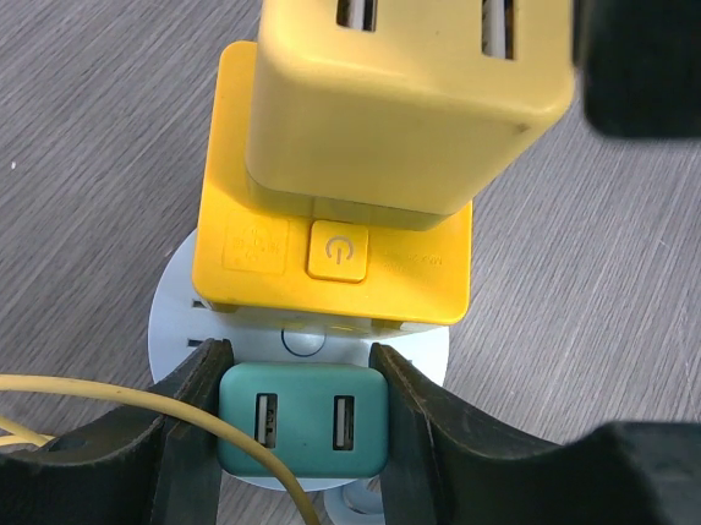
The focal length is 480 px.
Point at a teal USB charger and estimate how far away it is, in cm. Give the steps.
Pixel: (318, 415)
Edges: (303, 364), (303, 476)
Size in the image = 476 - 364 = 112 px
Actual size ~ 2.6 cm
Distance = focal length * actual size / size in the image = 480 * 2.6 / 112 = 11.1 cm
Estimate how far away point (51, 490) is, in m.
0.05
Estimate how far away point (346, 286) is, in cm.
9.8
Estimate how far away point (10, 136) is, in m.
0.18
